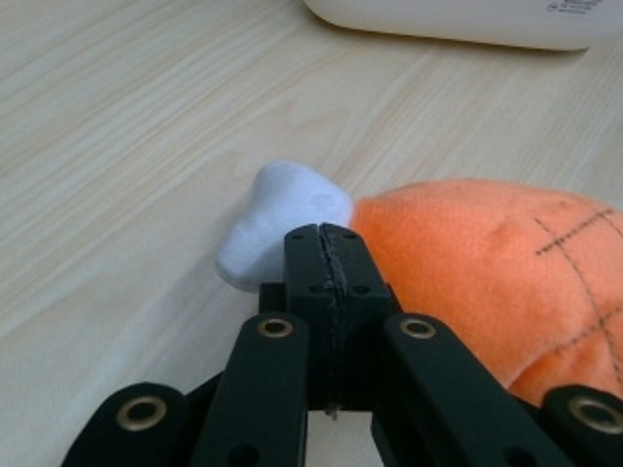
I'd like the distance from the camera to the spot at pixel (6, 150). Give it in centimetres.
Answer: 16.8 cm
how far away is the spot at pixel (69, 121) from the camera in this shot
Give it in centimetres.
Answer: 17.8 cm
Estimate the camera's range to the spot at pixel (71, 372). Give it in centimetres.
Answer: 13.0 cm
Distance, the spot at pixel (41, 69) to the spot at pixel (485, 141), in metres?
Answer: 0.210 m
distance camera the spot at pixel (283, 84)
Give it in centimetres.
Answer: 20.0 cm
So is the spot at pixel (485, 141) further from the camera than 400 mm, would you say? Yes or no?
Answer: no
